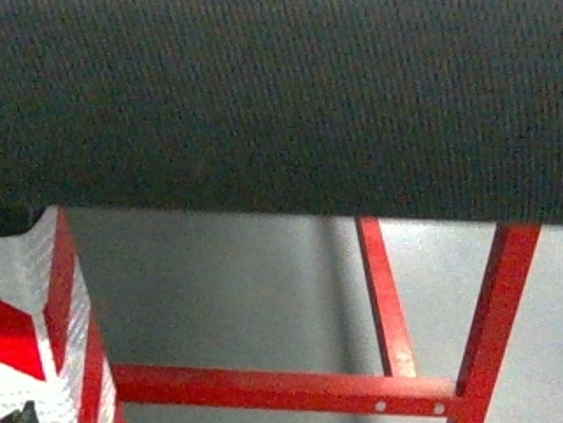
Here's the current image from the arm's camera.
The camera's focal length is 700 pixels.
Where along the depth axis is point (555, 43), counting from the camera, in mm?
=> 127
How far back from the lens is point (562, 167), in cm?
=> 13.7
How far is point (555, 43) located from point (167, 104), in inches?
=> 2.7
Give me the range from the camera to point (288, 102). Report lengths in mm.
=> 129
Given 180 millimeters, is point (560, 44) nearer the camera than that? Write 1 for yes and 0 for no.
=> 1
